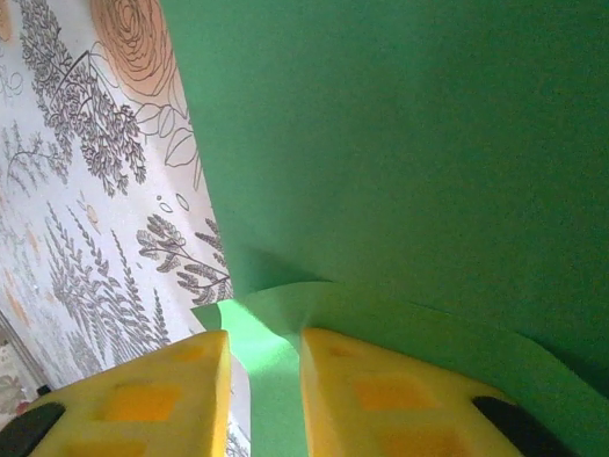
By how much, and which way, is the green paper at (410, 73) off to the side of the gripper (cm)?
Something like 1.8cm to the right.

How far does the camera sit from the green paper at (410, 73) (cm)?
5.8cm, roughly.

